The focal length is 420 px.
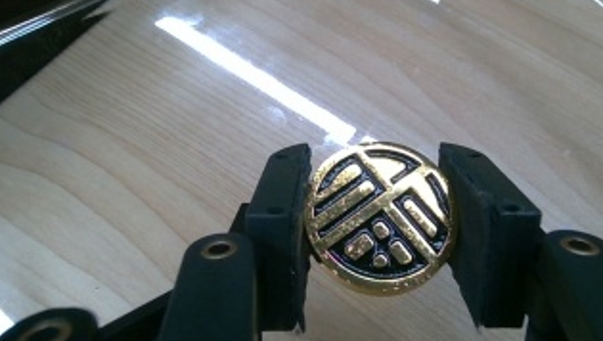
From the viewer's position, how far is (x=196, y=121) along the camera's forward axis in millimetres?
177

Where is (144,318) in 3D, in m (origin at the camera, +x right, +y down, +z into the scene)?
(-0.024, 0.023, 0.067)

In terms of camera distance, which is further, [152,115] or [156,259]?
[152,115]

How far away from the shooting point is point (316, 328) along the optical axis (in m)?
0.145

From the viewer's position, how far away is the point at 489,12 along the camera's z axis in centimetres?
19.0

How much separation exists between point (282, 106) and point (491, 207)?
118mm

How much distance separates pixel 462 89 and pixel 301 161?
11.2cm

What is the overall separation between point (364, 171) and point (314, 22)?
12.3 cm

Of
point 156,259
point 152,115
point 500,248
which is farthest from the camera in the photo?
point 152,115

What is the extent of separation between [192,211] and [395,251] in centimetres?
9.8

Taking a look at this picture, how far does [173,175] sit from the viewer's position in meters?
0.169

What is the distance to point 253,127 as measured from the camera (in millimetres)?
175

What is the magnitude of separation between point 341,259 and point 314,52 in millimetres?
123

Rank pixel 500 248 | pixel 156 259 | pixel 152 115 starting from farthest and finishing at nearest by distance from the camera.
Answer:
pixel 152 115
pixel 156 259
pixel 500 248

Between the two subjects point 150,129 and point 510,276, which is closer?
point 510,276

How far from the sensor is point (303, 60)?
18.6cm

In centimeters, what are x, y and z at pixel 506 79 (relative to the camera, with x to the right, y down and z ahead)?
(9.2, -4.1, 17.6)

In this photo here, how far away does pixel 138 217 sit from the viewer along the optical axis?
6.43 inches

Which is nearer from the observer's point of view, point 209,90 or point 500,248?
point 500,248

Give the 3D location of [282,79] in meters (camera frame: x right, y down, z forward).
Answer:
(-0.008, -0.040, 0.182)

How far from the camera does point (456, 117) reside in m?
0.171

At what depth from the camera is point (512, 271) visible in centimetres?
7.2

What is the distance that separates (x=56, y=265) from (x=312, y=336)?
0.312 ft
